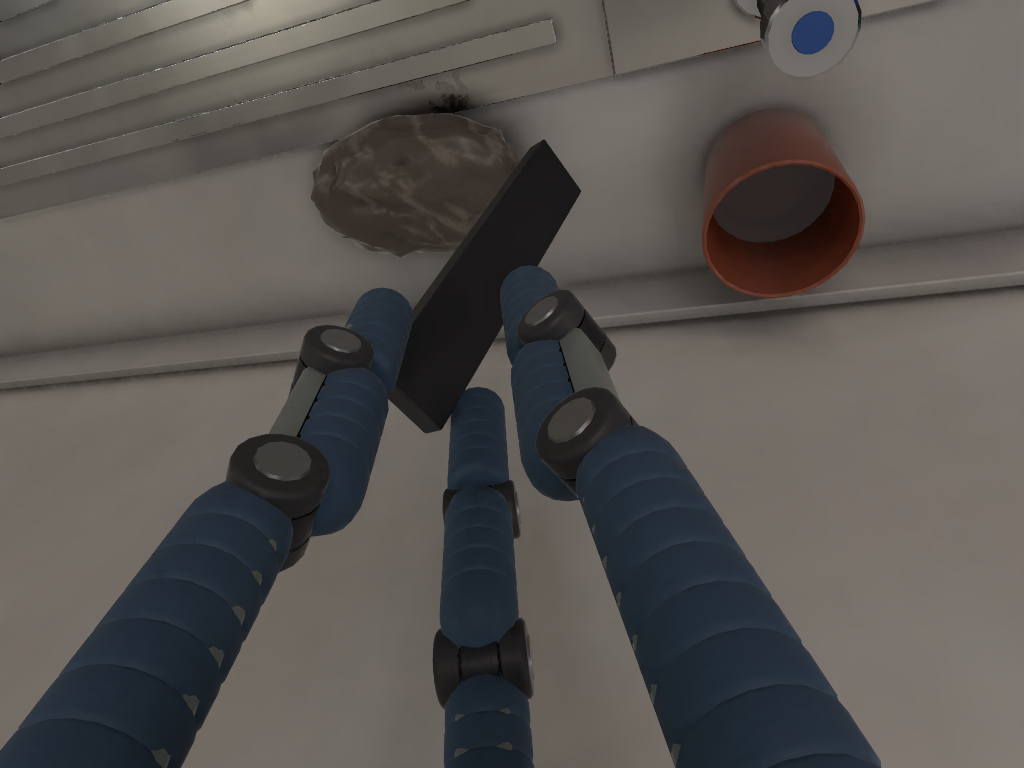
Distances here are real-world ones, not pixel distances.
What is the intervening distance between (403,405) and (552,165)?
117 mm

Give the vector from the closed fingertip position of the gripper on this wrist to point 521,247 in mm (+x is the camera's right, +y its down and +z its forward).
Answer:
(16, -41, 48)

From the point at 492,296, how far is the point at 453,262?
16mm

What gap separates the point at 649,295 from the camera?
448 millimetres

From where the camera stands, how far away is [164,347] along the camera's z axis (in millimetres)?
605

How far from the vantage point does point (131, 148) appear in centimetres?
48.5

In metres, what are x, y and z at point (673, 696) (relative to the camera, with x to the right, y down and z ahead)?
(0.015, 0.028, 0.056)

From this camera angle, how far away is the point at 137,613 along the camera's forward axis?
7.1 centimetres

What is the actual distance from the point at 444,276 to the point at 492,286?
0.018m

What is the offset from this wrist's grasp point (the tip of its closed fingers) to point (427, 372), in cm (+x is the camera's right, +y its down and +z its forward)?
(-1.1, 0.3, 0.9)

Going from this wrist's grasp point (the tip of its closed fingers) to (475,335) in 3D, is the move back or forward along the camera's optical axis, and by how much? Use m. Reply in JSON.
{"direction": "forward", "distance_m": 0.025}

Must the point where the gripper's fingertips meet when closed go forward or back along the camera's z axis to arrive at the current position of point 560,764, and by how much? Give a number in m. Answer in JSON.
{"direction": "forward", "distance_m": 0.072}

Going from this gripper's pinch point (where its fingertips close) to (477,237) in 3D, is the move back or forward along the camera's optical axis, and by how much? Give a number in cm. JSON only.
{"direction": "forward", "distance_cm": 3.4}

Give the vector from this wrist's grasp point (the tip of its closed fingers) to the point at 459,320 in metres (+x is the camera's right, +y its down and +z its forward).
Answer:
(-0.003, -0.013, 0.022)

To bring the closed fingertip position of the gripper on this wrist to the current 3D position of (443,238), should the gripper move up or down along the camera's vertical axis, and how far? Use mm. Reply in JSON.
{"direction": "up", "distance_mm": 95}

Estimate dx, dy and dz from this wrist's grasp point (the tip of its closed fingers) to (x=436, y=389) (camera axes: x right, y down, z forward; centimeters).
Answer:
(-0.8, 0.8, 1.1)

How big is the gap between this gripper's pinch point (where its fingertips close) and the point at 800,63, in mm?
177

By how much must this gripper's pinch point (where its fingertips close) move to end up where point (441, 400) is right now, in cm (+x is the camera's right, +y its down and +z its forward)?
(-0.7, 1.1, 1.1)

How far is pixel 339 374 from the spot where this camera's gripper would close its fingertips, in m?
0.046

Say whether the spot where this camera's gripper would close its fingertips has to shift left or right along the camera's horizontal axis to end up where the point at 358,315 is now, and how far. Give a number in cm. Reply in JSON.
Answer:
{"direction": "left", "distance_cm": 2.4}
